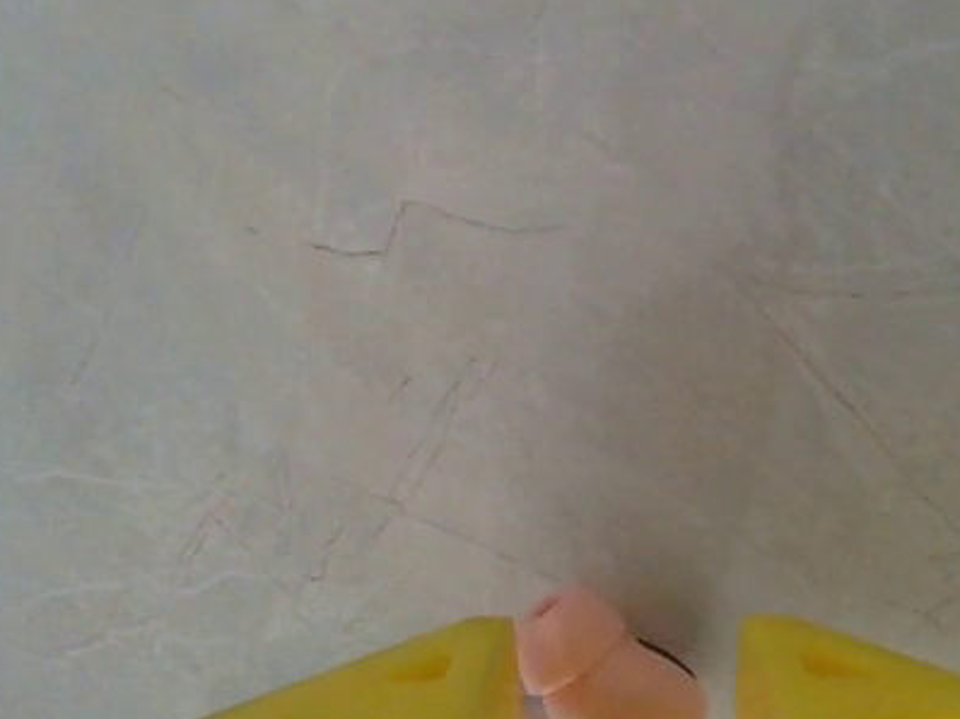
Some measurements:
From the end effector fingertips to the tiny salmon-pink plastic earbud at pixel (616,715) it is 1 centimetre.
